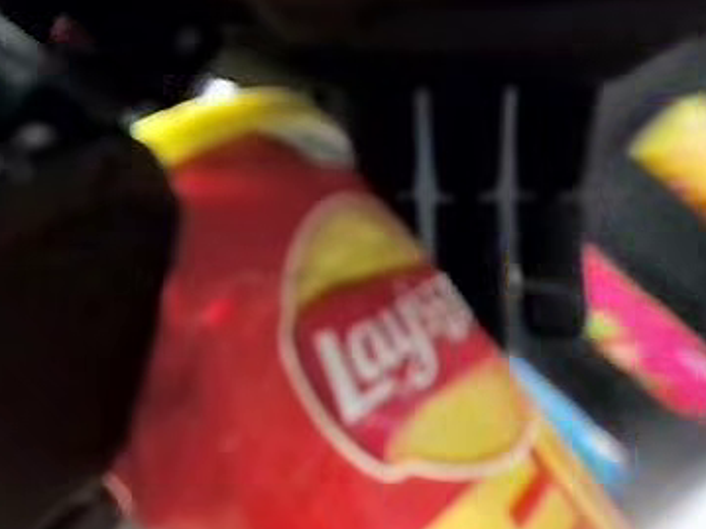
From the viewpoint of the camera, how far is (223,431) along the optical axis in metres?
0.07

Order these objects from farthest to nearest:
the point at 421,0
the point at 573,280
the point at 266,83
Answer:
the point at 573,280 > the point at 266,83 > the point at 421,0

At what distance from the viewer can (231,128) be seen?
8.2 centimetres

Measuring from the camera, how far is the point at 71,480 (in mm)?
68

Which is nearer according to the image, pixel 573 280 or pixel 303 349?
pixel 303 349

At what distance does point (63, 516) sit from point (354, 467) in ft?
0.11

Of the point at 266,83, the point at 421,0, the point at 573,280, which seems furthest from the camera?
the point at 573,280

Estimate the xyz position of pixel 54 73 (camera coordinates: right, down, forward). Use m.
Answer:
(-0.028, -0.018, 0.059)

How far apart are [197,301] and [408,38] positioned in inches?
1.46

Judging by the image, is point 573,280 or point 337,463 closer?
point 337,463

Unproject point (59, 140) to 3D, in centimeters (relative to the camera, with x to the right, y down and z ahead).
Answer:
(-2.5, -1.1, 5.5)

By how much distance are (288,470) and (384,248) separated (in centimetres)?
3.0

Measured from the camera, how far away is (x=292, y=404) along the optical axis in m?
0.07

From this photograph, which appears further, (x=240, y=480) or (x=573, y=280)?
(x=573, y=280)

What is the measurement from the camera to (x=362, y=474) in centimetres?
7.1

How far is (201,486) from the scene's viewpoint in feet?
0.23

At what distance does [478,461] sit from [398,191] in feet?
0.19

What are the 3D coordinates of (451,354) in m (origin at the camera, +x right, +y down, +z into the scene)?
(0.013, 0.012, 0.079)

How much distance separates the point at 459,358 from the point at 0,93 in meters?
0.06

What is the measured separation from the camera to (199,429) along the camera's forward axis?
0.07m

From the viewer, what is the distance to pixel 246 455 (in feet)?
0.23

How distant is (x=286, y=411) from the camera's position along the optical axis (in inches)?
2.73

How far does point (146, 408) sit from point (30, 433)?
0.01 m
